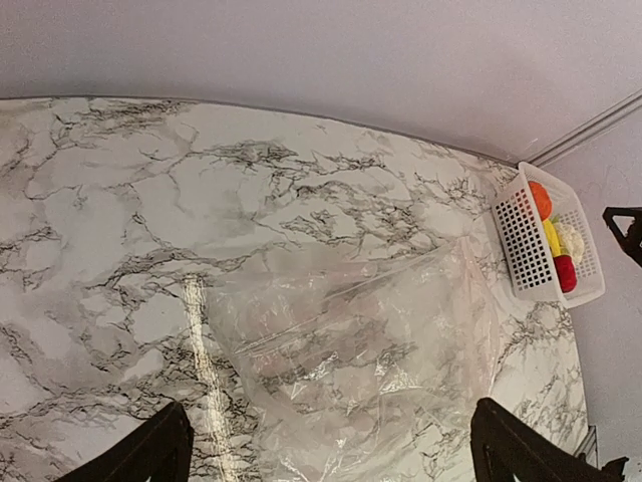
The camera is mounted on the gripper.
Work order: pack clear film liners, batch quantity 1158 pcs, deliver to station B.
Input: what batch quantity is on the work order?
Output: The batch quantity is 1158 pcs.
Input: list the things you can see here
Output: A clear plastic sheet or bag, a strip of tape, a white basket with colorful items, a marble-patterned surface and two dark gripper fingers.
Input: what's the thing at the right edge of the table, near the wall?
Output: a white perforated plastic basket
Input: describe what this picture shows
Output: A wrist camera view of a marble-look tabletop with crumpled clear plastic lying between the gripper fingers, and a basket of colorful items off to one side.
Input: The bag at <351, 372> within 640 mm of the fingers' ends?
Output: Yes
